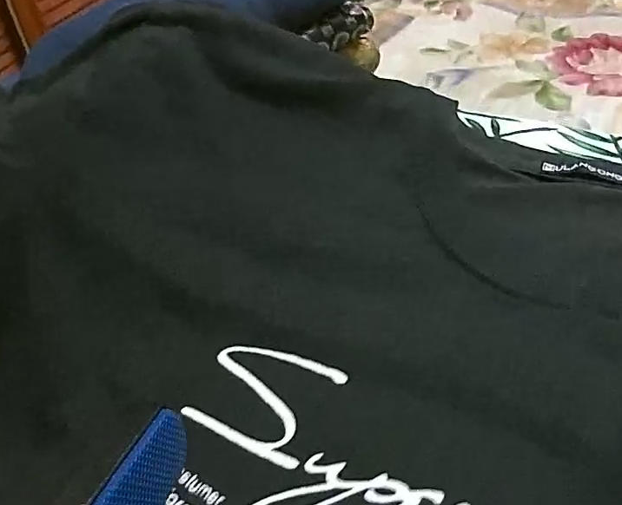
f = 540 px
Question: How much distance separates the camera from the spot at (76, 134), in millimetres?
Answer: Approximately 279 millimetres.

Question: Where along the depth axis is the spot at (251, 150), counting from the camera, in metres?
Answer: It's 0.297 metres away.

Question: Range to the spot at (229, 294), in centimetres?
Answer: The depth is 25.7 centimetres.

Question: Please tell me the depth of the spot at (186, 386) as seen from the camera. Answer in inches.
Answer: The depth is 9.0 inches.

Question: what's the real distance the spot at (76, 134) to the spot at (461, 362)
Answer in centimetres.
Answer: I get 23.3 centimetres.

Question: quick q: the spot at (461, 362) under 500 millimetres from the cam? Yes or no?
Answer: Yes.

